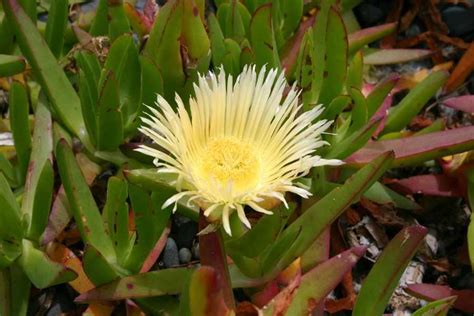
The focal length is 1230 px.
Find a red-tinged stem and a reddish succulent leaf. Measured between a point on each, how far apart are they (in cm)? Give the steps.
Red-tinged stem: at (216, 259), depth ≈ 49.5 cm
Reddish succulent leaf: at (140, 286), depth ≈ 52.8 cm
Offset across the image ≈ 3.6 cm
Depth offset = 52.8 - 49.5 = 3.3 cm
Distance = √(offset across the image² + depth offset²) = √(3.6² + 3.3²) = 4.9 cm
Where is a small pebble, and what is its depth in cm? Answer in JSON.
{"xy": [170, 254], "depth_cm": 58.4}
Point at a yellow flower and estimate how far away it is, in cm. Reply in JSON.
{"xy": [236, 143], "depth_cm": 52.6}
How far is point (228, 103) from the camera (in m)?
0.514
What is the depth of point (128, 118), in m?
0.590
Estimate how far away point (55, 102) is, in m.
0.579
